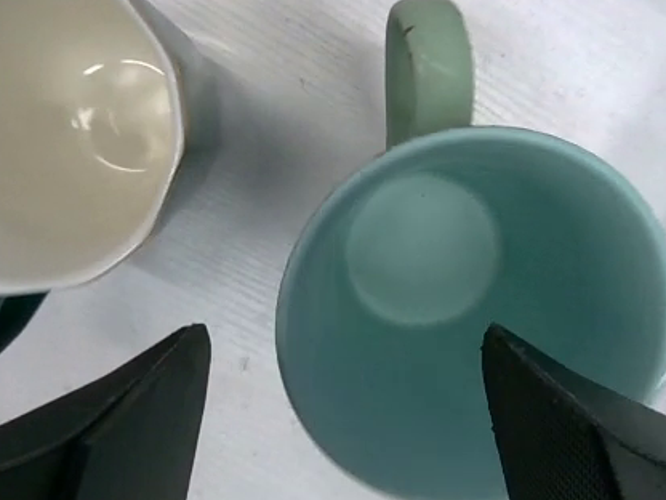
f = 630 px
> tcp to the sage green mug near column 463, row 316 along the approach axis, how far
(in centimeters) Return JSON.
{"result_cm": 5.8}
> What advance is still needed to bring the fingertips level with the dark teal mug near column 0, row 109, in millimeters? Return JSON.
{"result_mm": 56}
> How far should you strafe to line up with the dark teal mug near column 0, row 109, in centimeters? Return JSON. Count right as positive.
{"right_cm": -9.4}
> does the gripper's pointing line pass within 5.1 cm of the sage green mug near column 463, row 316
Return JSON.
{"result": false}
